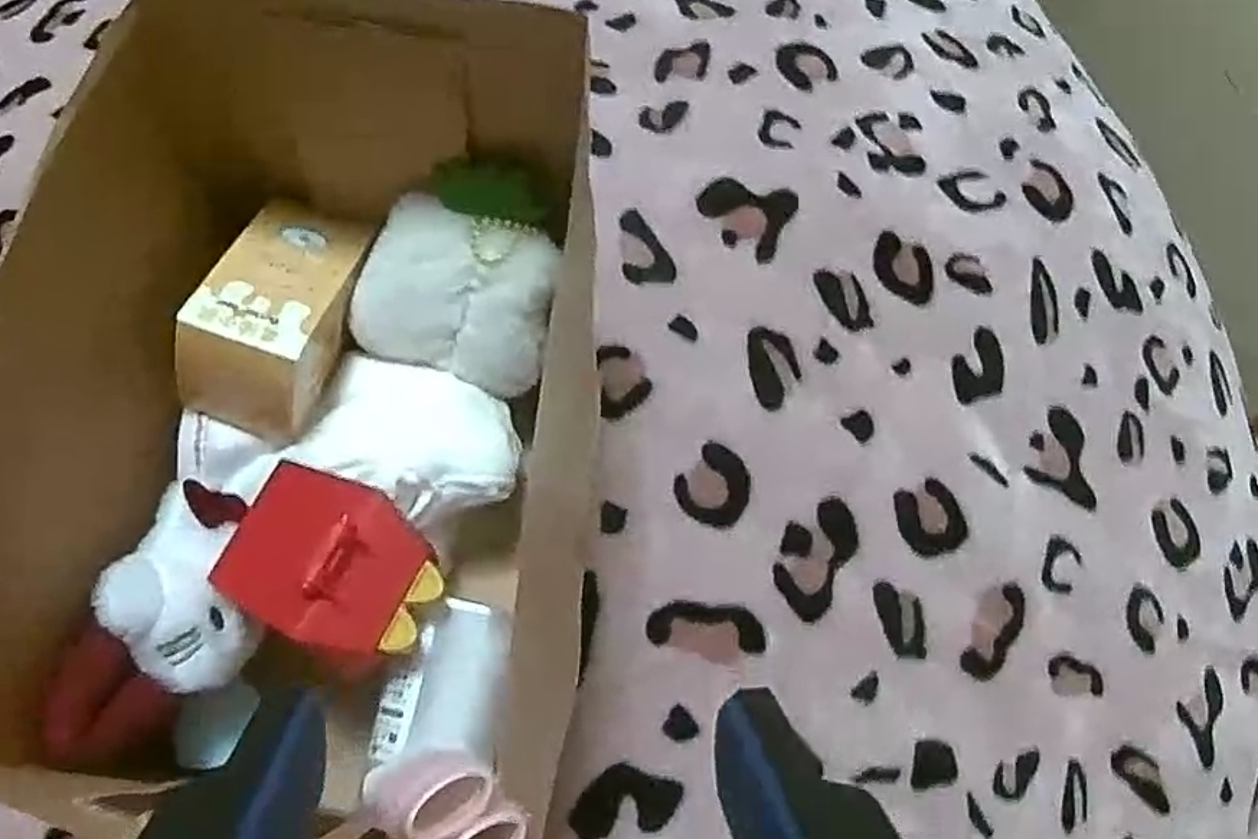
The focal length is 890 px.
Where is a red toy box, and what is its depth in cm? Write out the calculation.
Position in the image: (326, 565)
Endpoints: (293, 642), (374, 489)
Size in the image = √((374 - 293)² + (642 - 489)²) = 173 px
True size ≈ 5.1 cm
Distance from the camera = focal length × true size / size in the image = 890 × 5.1 / 173 = 26.2 cm
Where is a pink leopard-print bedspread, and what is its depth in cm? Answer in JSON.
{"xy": [895, 335], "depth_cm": 37.1}
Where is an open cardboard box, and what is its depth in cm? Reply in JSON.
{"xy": [13, 394], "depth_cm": 20.6}
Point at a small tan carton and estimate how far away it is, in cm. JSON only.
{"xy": [267, 316], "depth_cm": 28.3}
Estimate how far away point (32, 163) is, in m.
0.404
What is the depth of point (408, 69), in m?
0.252
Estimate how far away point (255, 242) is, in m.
0.304
